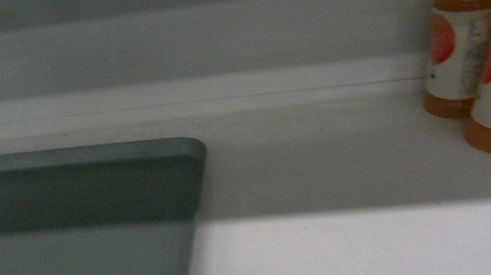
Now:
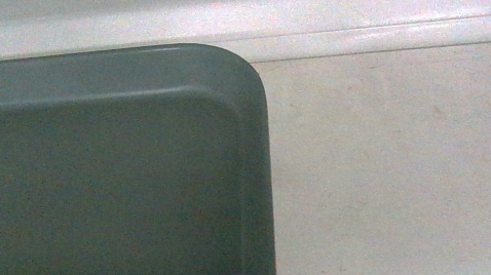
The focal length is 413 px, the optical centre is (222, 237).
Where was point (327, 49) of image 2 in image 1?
[259, 101]
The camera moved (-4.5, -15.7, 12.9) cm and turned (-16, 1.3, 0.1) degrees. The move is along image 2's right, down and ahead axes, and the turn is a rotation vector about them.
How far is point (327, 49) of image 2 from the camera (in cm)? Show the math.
Same point in image 1: (259, 101)
Lens distortion: small
Corrected for the turn = (259, 101) rotated by (16, -1.3, -0.1) degrees = (254, -44)
Shift in y = -44 − 49 = -93 px
Pixels from centre = -44 − 237 = -281 px
Depth = (focal length × move down − pixels from centre × move ahead) / shift = (413 × (-15.7) − (-281) × 12.9) / (-93) = (-6484.1 − (-3624.9)) / (-93) = -2859.2 / (-93) = 30.7 cm
